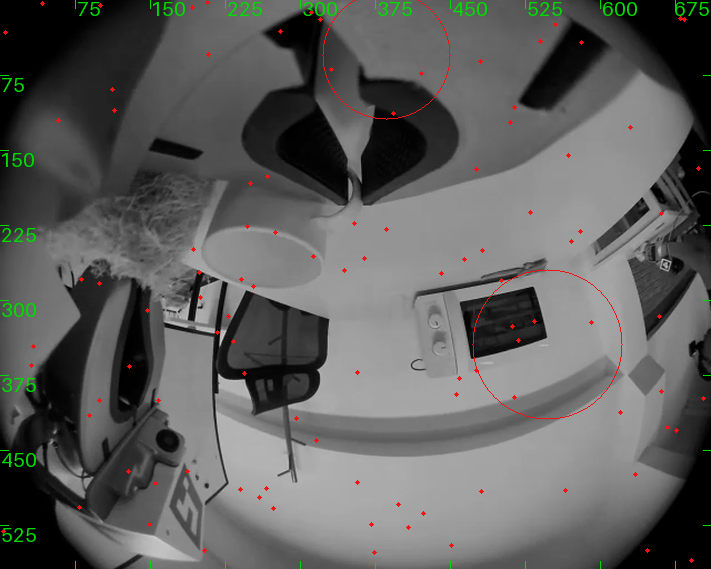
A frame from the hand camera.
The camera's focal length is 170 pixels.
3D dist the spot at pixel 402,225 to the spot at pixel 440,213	5.2 centimeters
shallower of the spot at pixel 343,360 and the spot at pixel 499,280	the spot at pixel 499,280
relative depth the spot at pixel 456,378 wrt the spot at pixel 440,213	54.0 centimeters
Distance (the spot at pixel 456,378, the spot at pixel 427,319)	57.4 centimeters
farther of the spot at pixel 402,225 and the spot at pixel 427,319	the spot at pixel 427,319
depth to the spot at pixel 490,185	14.5 centimeters
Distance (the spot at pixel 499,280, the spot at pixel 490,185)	42.4 centimeters
